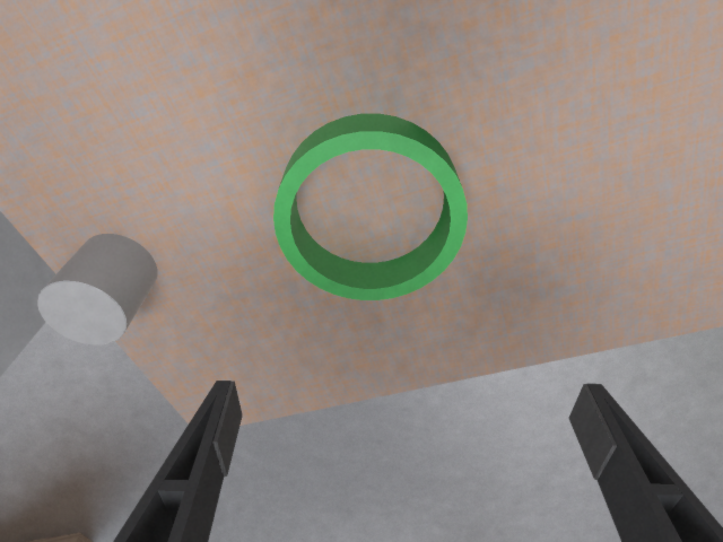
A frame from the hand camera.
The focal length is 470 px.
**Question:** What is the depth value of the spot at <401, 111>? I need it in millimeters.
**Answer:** 213 millimeters

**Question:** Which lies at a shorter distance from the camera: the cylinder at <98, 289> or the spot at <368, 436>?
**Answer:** The cylinder at <98, 289>

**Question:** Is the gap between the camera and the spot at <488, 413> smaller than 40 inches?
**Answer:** Nope

